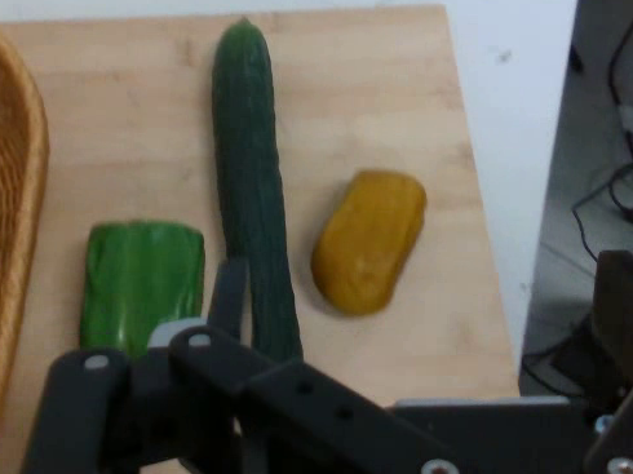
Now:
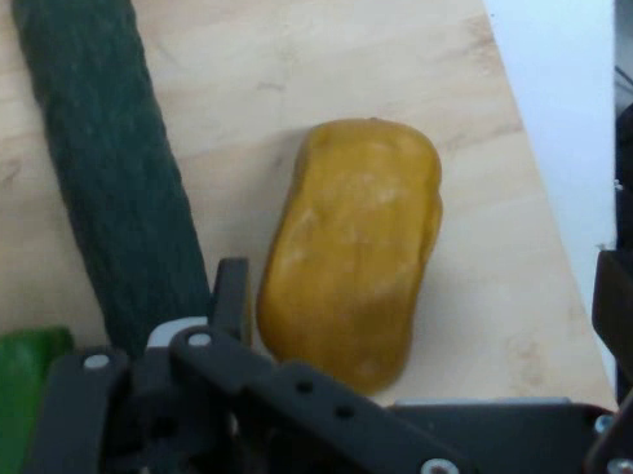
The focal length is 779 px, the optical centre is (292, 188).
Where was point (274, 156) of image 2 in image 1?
[333, 193]
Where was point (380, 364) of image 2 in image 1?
[374, 289]
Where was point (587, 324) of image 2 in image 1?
[501, 319]
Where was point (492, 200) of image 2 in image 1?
[456, 240]
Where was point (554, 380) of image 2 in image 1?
[477, 346]
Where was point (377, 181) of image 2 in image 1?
[388, 196]
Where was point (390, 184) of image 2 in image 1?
[395, 199]
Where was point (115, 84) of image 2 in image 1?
[259, 129]
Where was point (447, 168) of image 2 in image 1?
[432, 218]
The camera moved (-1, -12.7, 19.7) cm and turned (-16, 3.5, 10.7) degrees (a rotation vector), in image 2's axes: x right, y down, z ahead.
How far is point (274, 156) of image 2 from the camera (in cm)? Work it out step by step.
In image 1: (333, 193)
Lens distortion: small
Corrected for the turn = (333, 193) rotated by (16, -3.5, -10.7) degrees = (265, -32)
Disparity in y = -32 - 156 = -188 px
Pixels from centre = -32 - 188 = -220 px
Depth = (focal length * move down - pixels from centre * move ahead) / disparity = (779 * (-12.7) - (-220) * 19.7) / (-188) = (-9893.3 - (-4334)) / (-188) = -5559.3 / (-188) = 29.6 cm
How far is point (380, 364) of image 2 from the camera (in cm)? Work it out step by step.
In image 1: (374, 289)
Lens distortion: small
Corrected for the turn = (374, 289) rotated by (16, -3.5, -10.7) degrees = (323, 59)
Disparity in y = 59 - 364 = -305 px
Pixels from centre = 59 - 188 = -129 px
Depth = (focal length * move down - pixels from centre * move ahead) / disparity = (779 * (-12.7) - (-129) * 19.7) / (-305) = (-9893.3 - (-2541.3)) / (-305) = -7352 / (-305) = 24.1 cm
